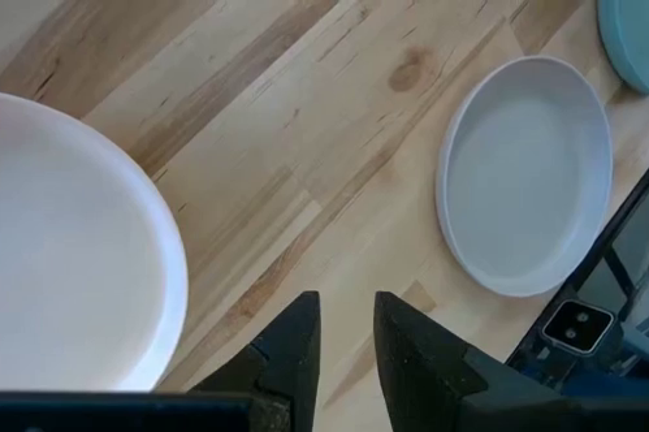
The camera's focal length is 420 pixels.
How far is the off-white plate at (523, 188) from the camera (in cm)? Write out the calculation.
Physical size ≈ 18.7 cm
Edge pixels: (504, 294), (545, 57)
Size in the image = √((545 − 504)² + (294 − 57)²) = 241 px
Distance from the camera = focal length × physical size / size in the image = 420 × 18.7 / 241 = 32.6 cm
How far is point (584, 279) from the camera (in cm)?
40.2
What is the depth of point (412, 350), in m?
0.074
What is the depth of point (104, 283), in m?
0.230
